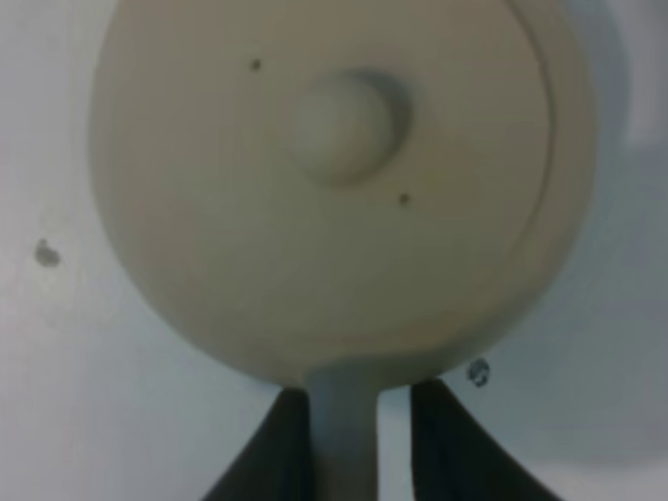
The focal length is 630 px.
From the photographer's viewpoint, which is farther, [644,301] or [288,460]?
[644,301]

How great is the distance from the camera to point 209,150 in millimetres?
137

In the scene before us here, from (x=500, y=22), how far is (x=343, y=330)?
74 mm

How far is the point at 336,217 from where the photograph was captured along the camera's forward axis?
136 mm

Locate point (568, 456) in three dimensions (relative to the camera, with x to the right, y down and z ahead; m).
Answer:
(0.061, 0.054, 0.170)

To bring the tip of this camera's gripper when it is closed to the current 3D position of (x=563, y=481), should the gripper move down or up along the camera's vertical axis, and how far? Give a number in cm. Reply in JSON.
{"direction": "down", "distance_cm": 3.1}

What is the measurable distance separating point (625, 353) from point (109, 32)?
0.150 metres

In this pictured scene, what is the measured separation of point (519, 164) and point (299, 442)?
0.262ft

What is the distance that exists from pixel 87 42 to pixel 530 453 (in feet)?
0.499

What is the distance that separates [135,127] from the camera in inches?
5.51

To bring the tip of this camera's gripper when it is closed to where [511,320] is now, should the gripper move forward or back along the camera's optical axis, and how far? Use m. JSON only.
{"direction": "forward", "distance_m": 0.038}

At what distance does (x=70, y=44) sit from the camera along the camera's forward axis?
6.02 inches

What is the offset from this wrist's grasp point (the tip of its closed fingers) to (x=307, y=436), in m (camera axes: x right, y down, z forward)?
(-0.007, 0.000, -0.016)

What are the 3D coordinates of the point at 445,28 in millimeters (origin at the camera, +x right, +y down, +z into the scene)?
(23, -47, 135)

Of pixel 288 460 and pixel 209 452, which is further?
pixel 209 452

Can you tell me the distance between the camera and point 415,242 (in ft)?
0.452

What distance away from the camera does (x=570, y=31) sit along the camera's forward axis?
151mm

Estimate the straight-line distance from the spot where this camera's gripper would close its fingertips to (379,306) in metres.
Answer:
0.026

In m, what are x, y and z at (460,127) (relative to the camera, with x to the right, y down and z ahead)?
(0.027, -0.027, 0.137)

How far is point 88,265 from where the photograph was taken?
16.1 cm

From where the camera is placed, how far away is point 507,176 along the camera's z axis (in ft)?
0.460

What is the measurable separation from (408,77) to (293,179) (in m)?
0.032

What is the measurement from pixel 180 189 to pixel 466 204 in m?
0.062

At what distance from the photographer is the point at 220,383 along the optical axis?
166 millimetres

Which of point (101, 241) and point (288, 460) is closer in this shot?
point (288, 460)
